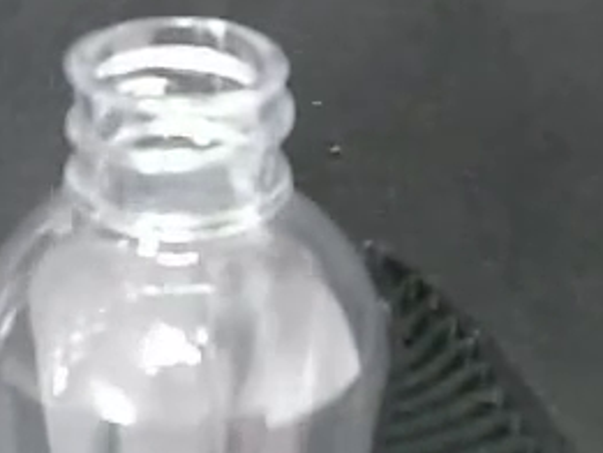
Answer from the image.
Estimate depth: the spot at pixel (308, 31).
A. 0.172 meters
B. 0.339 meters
A
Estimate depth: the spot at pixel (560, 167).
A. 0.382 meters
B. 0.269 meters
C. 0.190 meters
C
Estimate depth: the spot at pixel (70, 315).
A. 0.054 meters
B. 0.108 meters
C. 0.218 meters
B
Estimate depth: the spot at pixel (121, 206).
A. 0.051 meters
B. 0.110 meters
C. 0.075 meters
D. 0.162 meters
B
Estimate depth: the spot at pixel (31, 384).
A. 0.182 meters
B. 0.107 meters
B
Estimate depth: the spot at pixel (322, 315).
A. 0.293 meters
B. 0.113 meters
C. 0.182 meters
B
